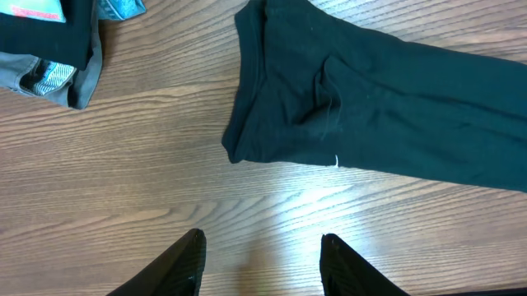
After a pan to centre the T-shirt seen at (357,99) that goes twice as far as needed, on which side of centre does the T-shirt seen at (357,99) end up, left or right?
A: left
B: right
A

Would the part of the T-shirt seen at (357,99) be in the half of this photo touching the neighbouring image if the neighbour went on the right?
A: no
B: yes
B

